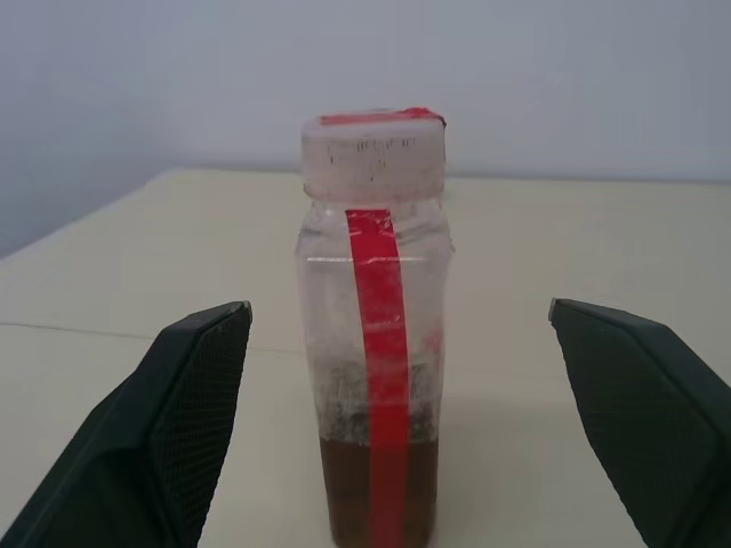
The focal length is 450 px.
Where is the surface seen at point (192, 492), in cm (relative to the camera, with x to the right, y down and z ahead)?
(-2.6, 3.2, 6.6)

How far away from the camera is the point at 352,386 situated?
0.131m

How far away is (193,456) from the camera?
0.066 meters

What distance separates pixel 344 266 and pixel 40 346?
10.94 inches

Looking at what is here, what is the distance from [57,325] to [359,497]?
269 millimetres

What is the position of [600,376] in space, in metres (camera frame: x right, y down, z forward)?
(0.043, 0.018, 0.081)

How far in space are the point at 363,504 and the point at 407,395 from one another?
47 millimetres

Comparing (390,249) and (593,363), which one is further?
(390,249)

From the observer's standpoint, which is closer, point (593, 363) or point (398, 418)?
point (593, 363)

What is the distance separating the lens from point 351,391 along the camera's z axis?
0.431 feet

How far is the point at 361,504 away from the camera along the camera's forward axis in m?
0.151

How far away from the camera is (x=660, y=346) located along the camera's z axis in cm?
7.0

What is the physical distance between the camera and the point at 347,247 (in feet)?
0.361

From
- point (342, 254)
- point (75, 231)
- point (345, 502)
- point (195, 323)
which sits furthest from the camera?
point (75, 231)

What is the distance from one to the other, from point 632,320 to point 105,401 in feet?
0.279

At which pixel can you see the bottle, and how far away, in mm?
(375, 332), 120 mm

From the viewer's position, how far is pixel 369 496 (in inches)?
5.86

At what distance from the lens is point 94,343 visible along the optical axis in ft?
0.959
